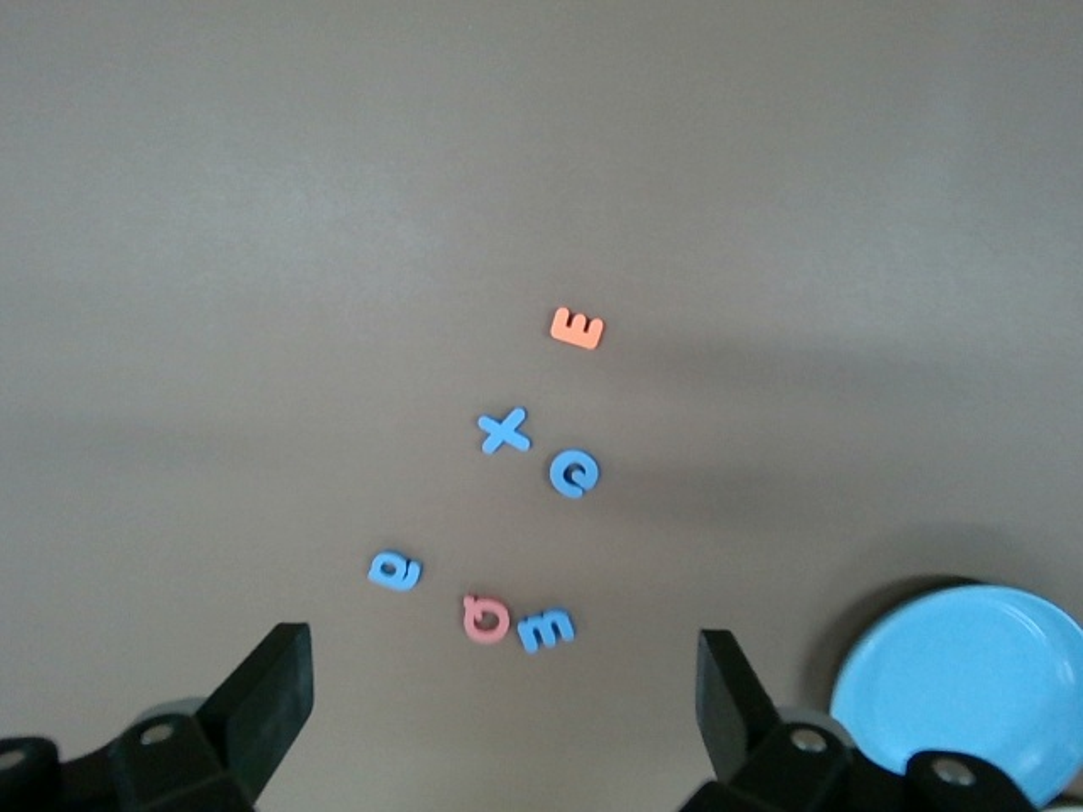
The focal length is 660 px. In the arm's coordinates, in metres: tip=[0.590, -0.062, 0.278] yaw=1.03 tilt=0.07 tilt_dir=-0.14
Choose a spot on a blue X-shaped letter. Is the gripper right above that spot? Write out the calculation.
Blue X-shaped letter: pixel (501, 432)
Where the gripper would land: (519, 441)
Error right in the picture ≈ -0.012 m
Error up in the picture ≈ 0.007 m
Picture right, in the arm's axes = (cos(yaw), sin(yaw)) = (cos(1.03), sin(1.03)) = (0.515, 0.857)
Picture up, in the arm's axes = (-sin(yaw), cos(yaw)) = (-0.857, 0.515)
Move = error right × picture right + error up × picture up = -0.012 × (0.515, 0.857) + 0.007 × (-0.857, 0.515) = (-0.012, -0.007) m
Goal = tip + move = (0.590, -0.062) + (-0.012, -0.007) = (0.578, -0.069) m
Distance to move = √((-0.012)² + (-0.007)²) = 0.014 m
Lined up (within 0.02 m)? 0.014 < 0.02, so yes
